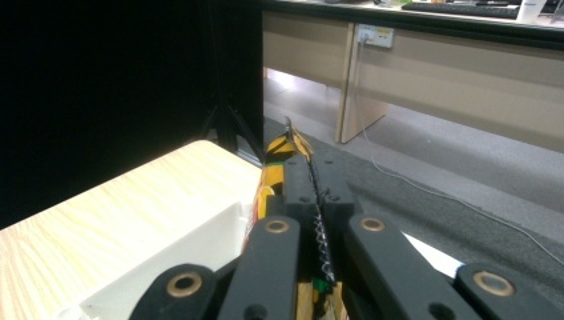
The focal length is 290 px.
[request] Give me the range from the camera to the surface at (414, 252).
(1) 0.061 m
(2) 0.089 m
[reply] 1
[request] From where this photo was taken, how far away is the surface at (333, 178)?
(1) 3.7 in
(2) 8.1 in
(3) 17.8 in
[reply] 1
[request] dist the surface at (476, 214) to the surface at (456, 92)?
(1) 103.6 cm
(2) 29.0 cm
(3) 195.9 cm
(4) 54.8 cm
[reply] 4
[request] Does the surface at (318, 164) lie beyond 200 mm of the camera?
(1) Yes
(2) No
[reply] 2
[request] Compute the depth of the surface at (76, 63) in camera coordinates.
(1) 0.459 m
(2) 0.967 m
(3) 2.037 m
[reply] 2
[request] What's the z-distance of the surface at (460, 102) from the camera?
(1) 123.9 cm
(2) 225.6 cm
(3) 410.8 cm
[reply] 1
